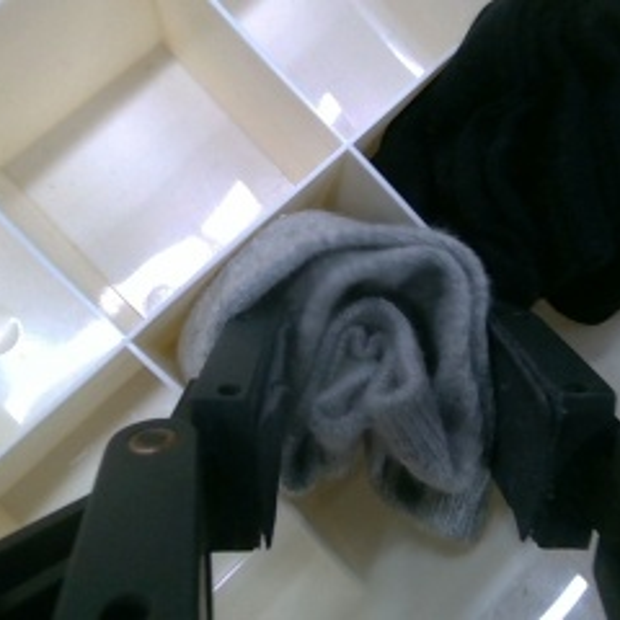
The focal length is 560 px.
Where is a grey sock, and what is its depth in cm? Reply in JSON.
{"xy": [381, 285], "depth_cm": 7.7}
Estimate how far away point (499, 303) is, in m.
0.10
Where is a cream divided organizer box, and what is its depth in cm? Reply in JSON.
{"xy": [45, 148], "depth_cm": 14.7}
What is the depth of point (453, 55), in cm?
11.3
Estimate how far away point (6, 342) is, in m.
0.14
